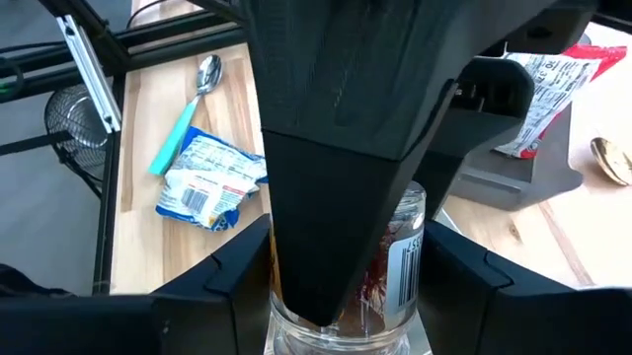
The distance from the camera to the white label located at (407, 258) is 7.4 cm.
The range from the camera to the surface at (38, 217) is 138.7 cm.
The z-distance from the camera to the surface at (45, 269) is 128.2 cm.
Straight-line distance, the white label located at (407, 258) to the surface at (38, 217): 180.5 cm.
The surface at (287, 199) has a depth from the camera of 6.1 cm.
